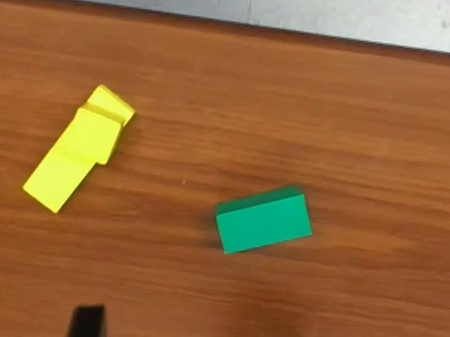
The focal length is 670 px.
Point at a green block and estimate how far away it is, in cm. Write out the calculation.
Pixel: (261, 218)
Edge pixels: (219, 229), (305, 209)
Apparent size = sqrt((305 - 219)^2 + (229 - 209)^2) = 88 px
Real size: about 5.7 cm
Distance from the camera = focal length * real size / apparent size = 670 * 5.7 / 88 = 43.4 cm
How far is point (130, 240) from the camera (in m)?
0.485
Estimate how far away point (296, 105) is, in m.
0.447
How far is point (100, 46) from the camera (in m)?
0.445
